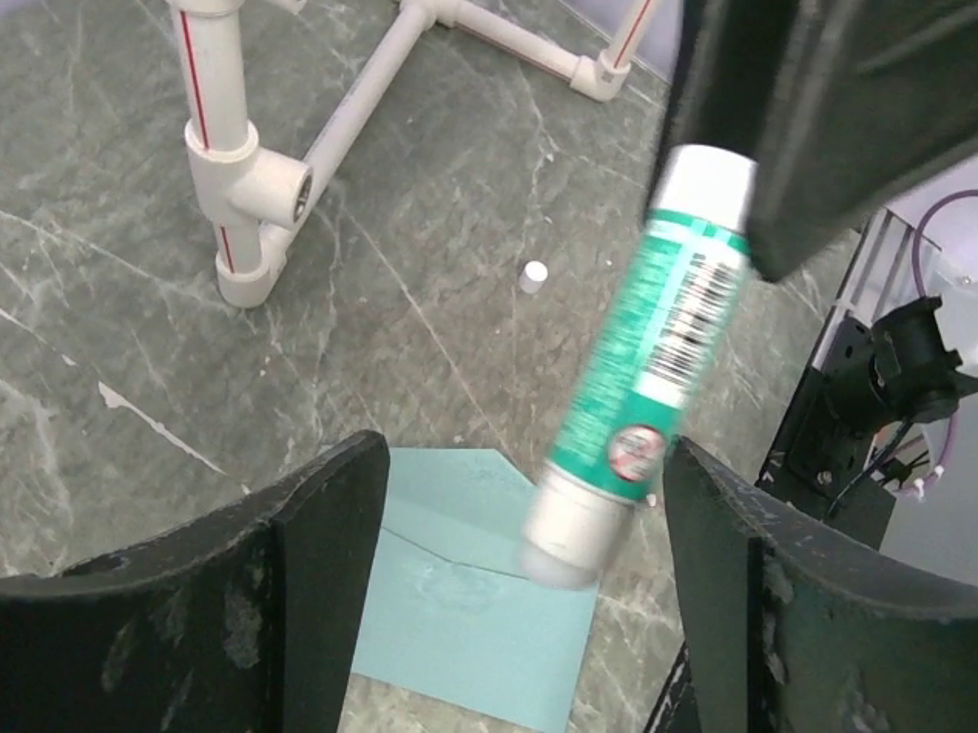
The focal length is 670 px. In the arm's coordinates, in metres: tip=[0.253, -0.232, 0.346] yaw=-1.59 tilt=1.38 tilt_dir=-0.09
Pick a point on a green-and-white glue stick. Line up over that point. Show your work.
Green-and-white glue stick: at (670, 315)
Spot straight below the gripper: (524, 445)
Offset right in the image ≈ 0.009 m
Offset up in the image ≈ 0.005 m
Image right, in the arm's axes = (cos(yaw), sin(yaw)) = (cos(-1.59), sin(-1.59)) = (-0.019, -1.000)
Image up, in the arm's axes = (-sin(yaw), cos(yaw)) = (1.000, -0.019)
Move = offset right · image right + offset up · image up = 0.009 · (-0.019, -1.000) + 0.005 · (1.000, -0.019) = (0.005, -0.009) m
New position = tip + move = (0.253, -0.232) + (0.005, -0.009) = (0.258, -0.241) m
Length of the move = √(0.005² + (-0.009)²) = 0.010 m
Lined up before the move (within 0.02 m)? 0.010 < 0.02, so yes
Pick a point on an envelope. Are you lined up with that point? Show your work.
Envelope: at (474, 636)
Spot straight below the gripper: (524, 445)
Offset right in the image ≈ 0.064 m (as if seen from straight overhead; perspective puts the point's pixel left of the landing spot)
Offset up in the image ≈ -0.007 m
Image right, in the arm's axes = (cos(yaw), sin(yaw)) = (cos(-1.59), sin(-1.59)) = (-0.019, -1.000)
Image up, in the arm's axes = (-sin(yaw), cos(yaw)) = (1.000, -0.019)
Move = offset right · image right + offset up · image up = 0.064 · (-0.019, -1.000) + (-0.007) · (1.000, -0.019) = (-0.008, -0.064) m
New position = tip + move = (0.253, -0.232) + (-0.008, -0.064) = (0.245, -0.296) m
Length of the move = √((-0.008)² + (-0.064)²) = 0.064 m
Lined up (within 0.02 m)? 0.064 ≥ 0.02, so no
